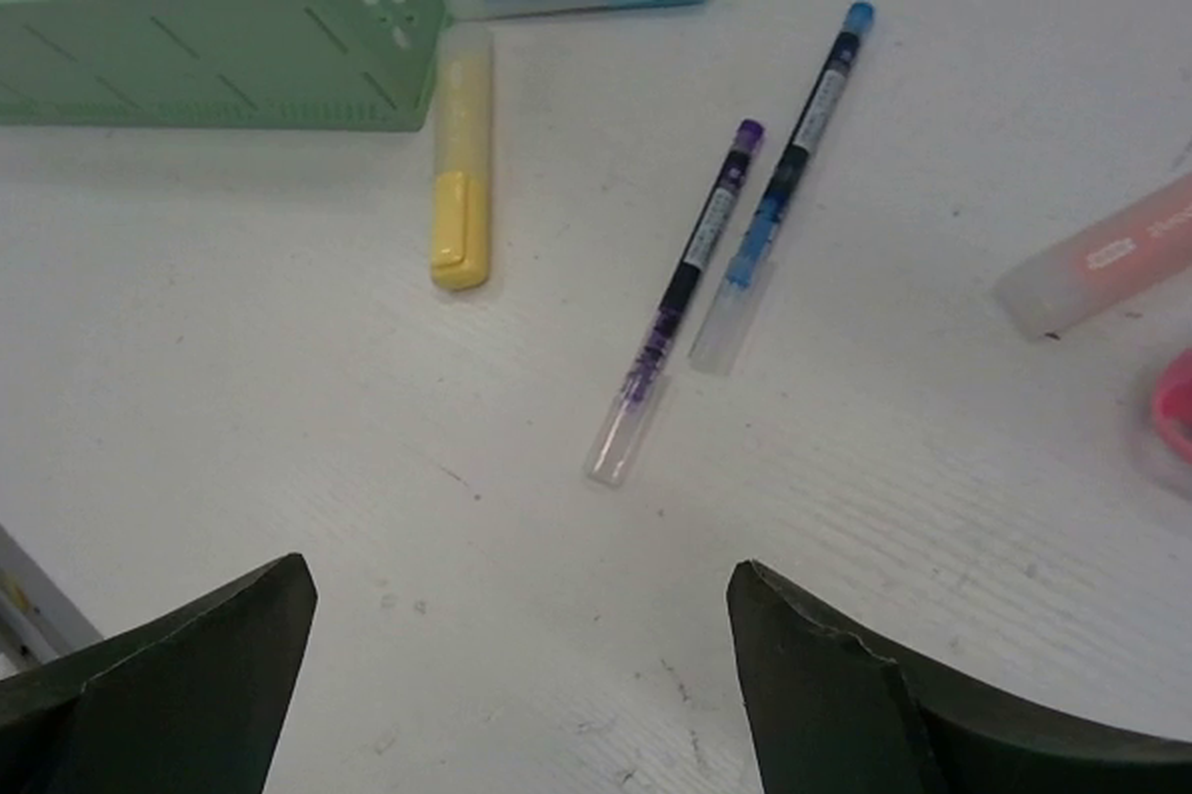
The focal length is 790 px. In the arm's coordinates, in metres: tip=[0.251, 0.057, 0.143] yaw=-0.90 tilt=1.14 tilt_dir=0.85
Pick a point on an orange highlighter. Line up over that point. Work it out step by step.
Orange highlighter: at (1093, 261)
Where the gripper would land: (672, 619)
Error right in the picture ~ 0.133 m
Error up in the picture ~ 0.102 m
Picture right, in the arm's axes = (cos(yaw), sin(yaw)) = (cos(-0.90), sin(-0.90)) = (0.622, -0.783)
Picture up, in the arm's axes = (-sin(yaw), cos(yaw)) = (0.783, 0.622)
Move = error right * picture right + error up * picture up = 0.133 * (0.622, -0.783) + 0.102 * (0.783, 0.622) = (0.163, -0.041) m
Goal = tip + move = (0.251, 0.057) + (0.163, -0.041) = (0.414, 0.016) m
Distance to move = sqrt(0.163**2 + (-0.041)**2) = 0.168 m
Lined up before moving (within 0.02 m)? 0.168 >= 0.02, so no
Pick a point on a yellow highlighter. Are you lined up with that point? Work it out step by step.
Yellow highlighter: at (459, 171)
Where the gripper would land: (672, 619)
Error right in the picture ~ -0.078 m
Error up in the picture ~ 0.181 m
Picture right, in the arm's axes = (cos(yaw), sin(yaw)) = (cos(-0.90), sin(-0.90)) = (0.622, -0.783)
Picture up, in the arm's axes = (-sin(yaw), cos(yaw)) = (0.783, 0.622)
Move = error right * picture right + error up * picture up = -0.078 * (0.622, -0.783) + 0.181 * (0.783, 0.622) = (0.093, 0.174) m
Goal = tip + move = (0.251, 0.057) + (0.093, 0.174) = (0.344, 0.231) m
Distance to move = sqrt(0.093**2 + 0.174**2) = 0.197 m
Lined up (within 0.02 m)? 0.197 >= 0.02, so no
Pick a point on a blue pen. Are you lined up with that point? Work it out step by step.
Blue pen: at (787, 191)
Where the gripper would land: (672, 619)
Error right in the picture ~ 0.048 m
Error up in the picture ~ 0.147 m
Picture right, in the arm's axes = (cos(yaw), sin(yaw)) = (cos(-0.90), sin(-0.90)) = (0.622, -0.783)
Picture up, in the arm's axes = (-sin(yaw), cos(yaw)) = (0.783, 0.622)
Move = error right * picture right + error up * picture up = 0.048 * (0.622, -0.783) + 0.147 * (0.783, 0.622) = (0.145, 0.054) m
Goal = tip + move = (0.251, 0.057) + (0.145, 0.054) = (0.396, 0.111) m
Distance to move = sqrt(0.145**2 + 0.054**2) = 0.155 m
Lined up (within 0.02 m)? 0.155 >= 0.02, so no
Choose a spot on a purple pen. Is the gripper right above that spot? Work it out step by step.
Purple pen: at (683, 301)
Where the gripper would land: (672, 619)
Error right in the picture ~ 0.010 m
Error up in the picture ~ 0.112 m
Picture right, in the arm's axes = (cos(yaw), sin(yaw)) = (cos(-0.90), sin(-0.90)) = (0.622, -0.783)
Picture up, in the arm's axes = (-sin(yaw), cos(yaw)) = (0.783, 0.622)
Move = error right * picture right + error up * picture up = 0.010 * (0.622, -0.783) + 0.112 * (0.783, 0.622) = (0.094, 0.062) m
Goal = tip + move = (0.251, 0.057) + (0.094, 0.062) = (0.345, 0.119) m
Distance to move = sqrt(0.094**2 + 0.062**2) = 0.113 m
Lined up (within 0.02 m)? 0.113 >= 0.02, so no
